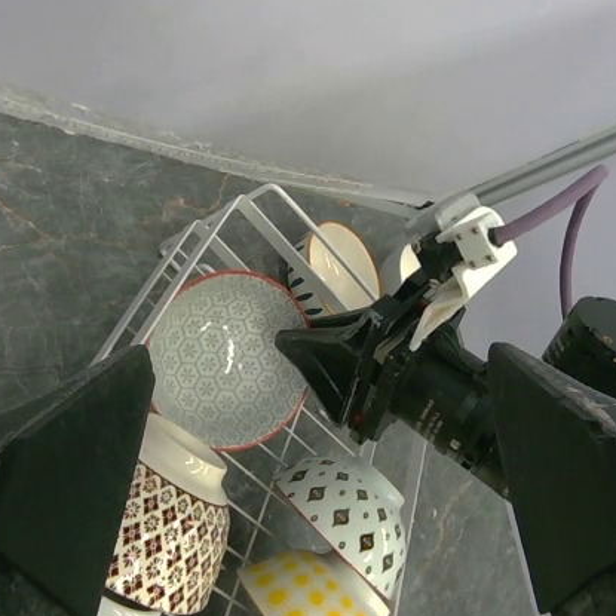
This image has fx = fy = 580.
**What's the z-distance of the yellow dotted bowl at <308, 594> from the camera? In inches, please.**
13.3 inches

**What's the z-distance of the brown diamond-patterned bowl at <175, 523> from the camera? In inches, please.**
10.6 inches

**In image terms, is the brown diamond-patterned bowl at <175, 523> left of the end effector? Return a boolean.**
True

**how far left or right do the fingers have to go to be in line with the yellow dotted bowl at <308, 594>
In inches, please.**
Left by 0.3 inches

